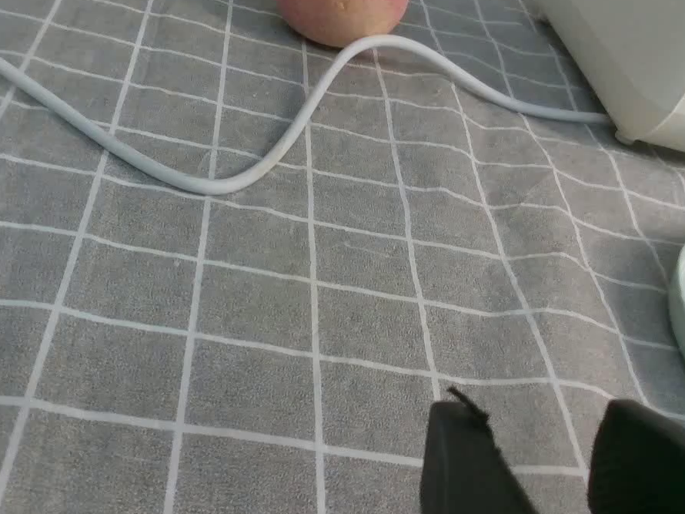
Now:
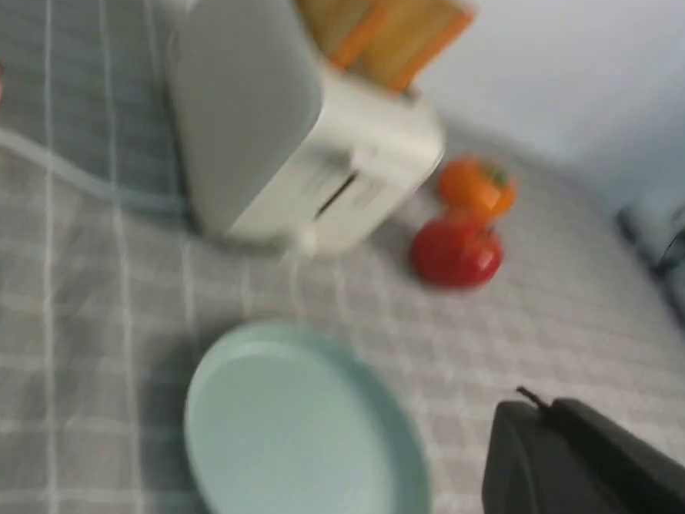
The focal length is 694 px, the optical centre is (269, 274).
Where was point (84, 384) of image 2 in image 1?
[548, 277]
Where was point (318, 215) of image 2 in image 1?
out of view
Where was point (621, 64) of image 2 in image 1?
out of view
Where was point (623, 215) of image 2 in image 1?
out of view
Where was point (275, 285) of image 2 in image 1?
out of view
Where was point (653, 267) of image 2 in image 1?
out of view
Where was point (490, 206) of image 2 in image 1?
out of view
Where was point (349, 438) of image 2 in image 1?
out of view
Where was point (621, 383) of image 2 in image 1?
out of view
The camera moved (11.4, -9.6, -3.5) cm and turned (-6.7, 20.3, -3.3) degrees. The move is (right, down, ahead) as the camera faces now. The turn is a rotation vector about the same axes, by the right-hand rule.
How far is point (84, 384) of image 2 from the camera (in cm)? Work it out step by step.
Match in image 1: (548, 277)
Lens distortion: small
With the camera's turn undone = (548, 277) rotated by (6.7, -20.3, 3.3) degrees = (291, 206)
Parallax in x = 291 - 84 = 207 px
Pixels from centre = 291 - 269 = 22 px
Depth = (focal length · move right - pixels from centre · move ahead) / parallax = (694 · 11.4 - 22 · (-3.5)) / 207 = (7911.6 - (-77)) / 207 = 7988.6 / 207 = 38.6 cm
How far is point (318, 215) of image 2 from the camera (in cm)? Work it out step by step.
Match in image 1: out of view, so can't triangulate
Depth by eye ≈ 47.9 cm
